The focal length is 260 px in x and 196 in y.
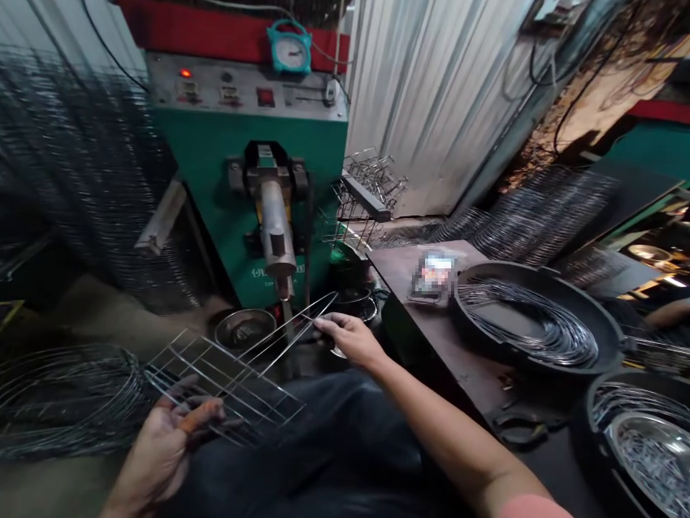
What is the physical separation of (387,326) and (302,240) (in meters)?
0.614

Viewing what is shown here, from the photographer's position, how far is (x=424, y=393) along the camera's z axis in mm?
315

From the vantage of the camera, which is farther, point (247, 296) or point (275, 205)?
point (247, 296)

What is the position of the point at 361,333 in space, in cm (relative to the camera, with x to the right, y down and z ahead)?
(2.3, 13.7, 35.9)

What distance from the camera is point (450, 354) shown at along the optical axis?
0.600 metres

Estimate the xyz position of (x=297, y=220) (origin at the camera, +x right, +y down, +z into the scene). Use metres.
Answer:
(-0.133, -0.143, 0.723)

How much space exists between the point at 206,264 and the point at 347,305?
0.613 m

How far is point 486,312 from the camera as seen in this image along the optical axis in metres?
0.699

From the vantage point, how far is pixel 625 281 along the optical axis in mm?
1339

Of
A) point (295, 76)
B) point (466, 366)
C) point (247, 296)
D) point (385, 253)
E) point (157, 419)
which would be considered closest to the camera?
point (157, 419)

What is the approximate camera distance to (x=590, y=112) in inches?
62.87

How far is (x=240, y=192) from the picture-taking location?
0.549 m

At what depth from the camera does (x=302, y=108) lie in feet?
1.625

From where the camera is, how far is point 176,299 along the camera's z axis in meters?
1.100

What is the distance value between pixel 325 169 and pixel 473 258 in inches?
25.84

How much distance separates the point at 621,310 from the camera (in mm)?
1169

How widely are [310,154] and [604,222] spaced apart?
1.543 m

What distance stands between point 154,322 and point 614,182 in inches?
87.14

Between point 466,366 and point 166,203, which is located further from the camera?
point 466,366

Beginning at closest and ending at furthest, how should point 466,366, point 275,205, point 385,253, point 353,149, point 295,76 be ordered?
point 275,205
point 295,76
point 466,366
point 385,253
point 353,149

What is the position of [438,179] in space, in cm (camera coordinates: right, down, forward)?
(52.6, -59.1, 141.8)

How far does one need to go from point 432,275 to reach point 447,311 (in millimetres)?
132

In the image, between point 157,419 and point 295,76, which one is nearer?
point 157,419
